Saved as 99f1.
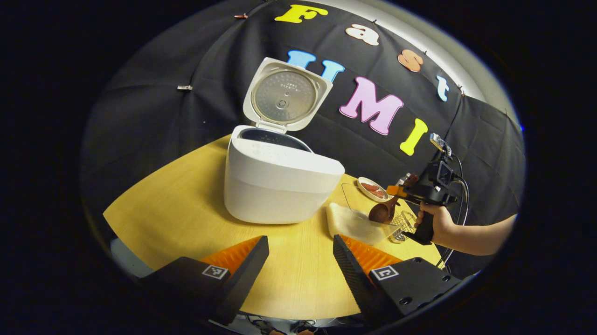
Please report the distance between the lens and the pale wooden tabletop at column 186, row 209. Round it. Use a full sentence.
The pale wooden tabletop at column 186, row 209 lies at roughly 24 centimetres from the camera.
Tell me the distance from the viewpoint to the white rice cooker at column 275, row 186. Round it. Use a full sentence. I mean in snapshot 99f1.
In camera coordinates, the white rice cooker at column 275, row 186 has a depth of 23 centimetres.
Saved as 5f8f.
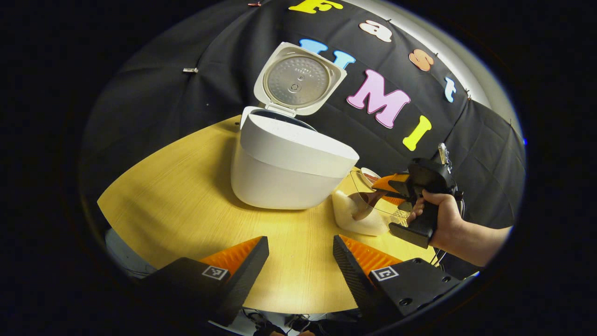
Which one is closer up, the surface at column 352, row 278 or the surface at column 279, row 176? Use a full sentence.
Between the surface at column 279, row 176 and the surface at column 352, row 278, the nearer to the camera turns out to be the surface at column 352, row 278.
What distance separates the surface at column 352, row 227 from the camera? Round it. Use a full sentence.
The distance between the lens and the surface at column 352, row 227 is 34 centimetres.
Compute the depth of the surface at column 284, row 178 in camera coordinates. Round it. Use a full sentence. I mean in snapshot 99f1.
The surface at column 284, row 178 has a depth from the camera of 22 centimetres.
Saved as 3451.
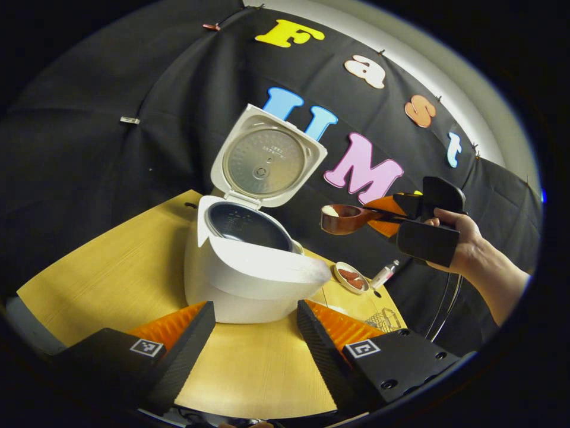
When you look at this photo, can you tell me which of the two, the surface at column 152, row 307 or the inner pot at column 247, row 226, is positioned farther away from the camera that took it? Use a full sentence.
Between the surface at column 152, row 307 and the inner pot at column 247, row 226, the one lying at greater depth is the inner pot at column 247, row 226.
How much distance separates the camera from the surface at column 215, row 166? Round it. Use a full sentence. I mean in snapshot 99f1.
In camera coordinates, the surface at column 215, row 166 has a depth of 42 centimetres.
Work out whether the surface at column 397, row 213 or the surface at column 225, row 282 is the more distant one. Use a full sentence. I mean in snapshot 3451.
Of the surface at column 397, row 213 and the surface at column 225, row 282, the one sitting further away is the surface at column 397, row 213.
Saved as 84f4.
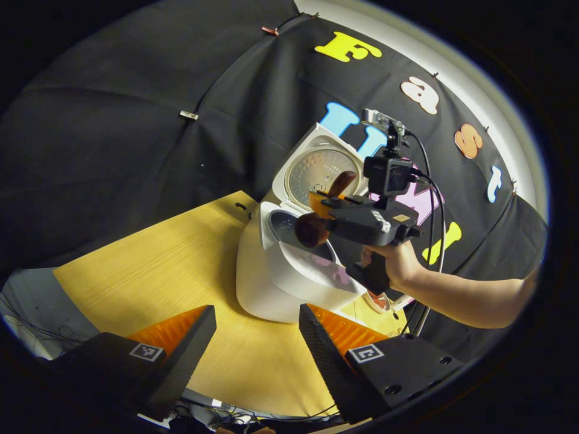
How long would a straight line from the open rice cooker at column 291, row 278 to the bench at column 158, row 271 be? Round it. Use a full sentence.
The open rice cooker at column 291, row 278 and the bench at column 158, row 271 are 25 centimetres apart.
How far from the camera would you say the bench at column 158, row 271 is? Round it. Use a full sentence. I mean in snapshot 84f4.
The bench at column 158, row 271 lies at roughly 29 centimetres from the camera.
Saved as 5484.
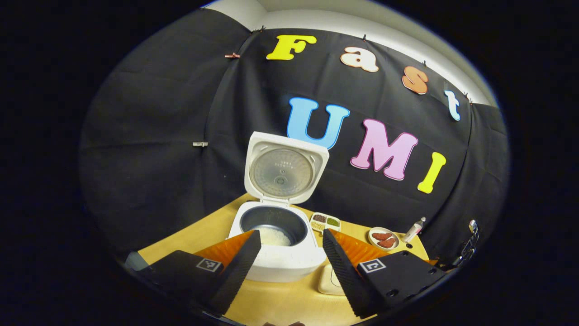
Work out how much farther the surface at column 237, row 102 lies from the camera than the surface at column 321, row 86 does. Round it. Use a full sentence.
The camera's distance to the surface at column 237, row 102 is greater than its distance to the surface at column 321, row 86 by 12 centimetres.
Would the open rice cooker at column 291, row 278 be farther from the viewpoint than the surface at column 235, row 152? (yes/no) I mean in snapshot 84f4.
no
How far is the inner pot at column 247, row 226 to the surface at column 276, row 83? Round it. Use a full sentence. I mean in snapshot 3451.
The 3D distance between the inner pot at column 247, row 226 and the surface at column 276, row 83 comes to 72 centimetres.
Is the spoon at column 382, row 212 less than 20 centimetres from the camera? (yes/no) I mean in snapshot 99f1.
no
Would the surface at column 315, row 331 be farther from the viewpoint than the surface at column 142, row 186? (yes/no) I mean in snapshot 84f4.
no
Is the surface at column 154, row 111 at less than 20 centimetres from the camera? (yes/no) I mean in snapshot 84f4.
no
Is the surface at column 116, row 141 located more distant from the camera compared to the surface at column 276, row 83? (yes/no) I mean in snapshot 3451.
no
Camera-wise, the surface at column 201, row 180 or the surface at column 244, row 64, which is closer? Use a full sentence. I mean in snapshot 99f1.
Between the surface at column 201, row 180 and the surface at column 244, row 64, the lens is nearest to the surface at column 201, row 180.
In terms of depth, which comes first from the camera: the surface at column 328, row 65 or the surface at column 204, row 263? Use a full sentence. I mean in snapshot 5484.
For the surface at column 328, row 65 versus the surface at column 204, row 263, closer to the camera is the surface at column 204, row 263.
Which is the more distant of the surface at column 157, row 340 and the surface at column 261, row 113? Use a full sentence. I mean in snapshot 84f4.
Between the surface at column 157, row 340 and the surface at column 261, row 113, the greater distance from the camera belongs to the surface at column 261, row 113.
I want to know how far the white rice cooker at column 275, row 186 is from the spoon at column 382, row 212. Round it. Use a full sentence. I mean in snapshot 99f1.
From the white rice cooker at column 275, row 186 to the spoon at column 382, row 212 it is 35 centimetres.
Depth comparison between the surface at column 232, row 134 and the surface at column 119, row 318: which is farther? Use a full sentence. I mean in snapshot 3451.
Of the two, the surface at column 232, row 134 and the surface at column 119, row 318, the farther is the surface at column 232, row 134.
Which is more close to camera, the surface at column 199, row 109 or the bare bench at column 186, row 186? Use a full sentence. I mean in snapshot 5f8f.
Between the bare bench at column 186, row 186 and the surface at column 199, row 109, the nearer to the camera turns out to be the bare bench at column 186, row 186.
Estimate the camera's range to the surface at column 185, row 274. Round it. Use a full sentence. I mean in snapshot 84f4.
Seen from the camera, the surface at column 185, row 274 lies at a depth of 32 centimetres.
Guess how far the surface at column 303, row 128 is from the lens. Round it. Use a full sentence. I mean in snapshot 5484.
The surface at column 303, row 128 has a depth from the camera of 76 centimetres.
